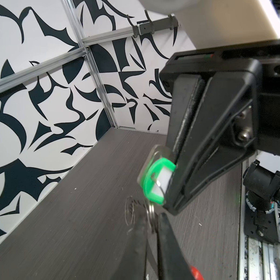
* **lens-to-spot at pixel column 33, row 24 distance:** 604 mm.
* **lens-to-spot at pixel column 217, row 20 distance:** 84 mm.
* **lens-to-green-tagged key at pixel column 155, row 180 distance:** 83 mm.
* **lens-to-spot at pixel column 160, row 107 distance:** 794 mm.
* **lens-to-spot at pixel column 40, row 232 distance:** 579 mm.
